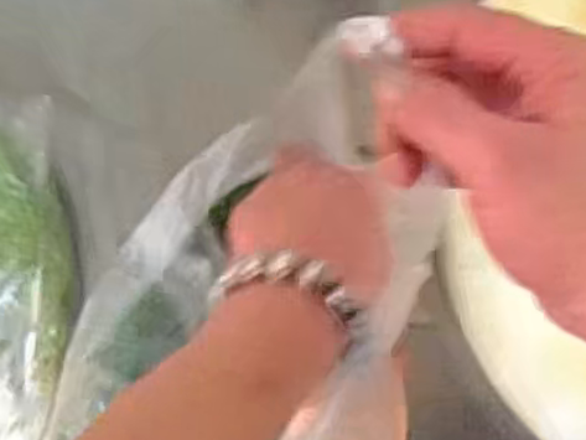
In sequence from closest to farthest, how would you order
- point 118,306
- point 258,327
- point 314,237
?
point 258,327, point 314,237, point 118,306

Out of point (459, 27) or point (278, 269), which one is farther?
point (278, 269)

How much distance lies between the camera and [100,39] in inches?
23.99

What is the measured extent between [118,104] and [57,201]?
8.5cm

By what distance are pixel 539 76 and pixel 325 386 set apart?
172 millimetres

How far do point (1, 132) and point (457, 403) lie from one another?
13.25 inches

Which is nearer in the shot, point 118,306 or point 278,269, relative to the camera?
point 278,269

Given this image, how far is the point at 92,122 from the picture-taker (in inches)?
23.31

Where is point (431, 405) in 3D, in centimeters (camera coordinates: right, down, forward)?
(9.2, 12.3, 58.6)

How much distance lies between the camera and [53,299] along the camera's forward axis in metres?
0.560

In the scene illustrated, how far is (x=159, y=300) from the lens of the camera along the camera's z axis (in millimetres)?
529

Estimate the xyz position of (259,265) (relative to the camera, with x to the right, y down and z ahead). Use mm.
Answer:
(-16, 23, 433)

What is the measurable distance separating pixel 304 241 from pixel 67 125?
21.0 cm

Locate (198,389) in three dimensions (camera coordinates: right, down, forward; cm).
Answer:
(-3.6, 6.6, 34.1)

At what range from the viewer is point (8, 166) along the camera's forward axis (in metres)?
0.557

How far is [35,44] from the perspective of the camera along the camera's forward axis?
0.590 metres

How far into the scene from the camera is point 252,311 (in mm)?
395

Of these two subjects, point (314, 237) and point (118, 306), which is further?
point (118, 306)

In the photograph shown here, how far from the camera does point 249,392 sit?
14.66 inches

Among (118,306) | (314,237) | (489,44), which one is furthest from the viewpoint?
(118,306)

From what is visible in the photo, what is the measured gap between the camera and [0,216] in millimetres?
554
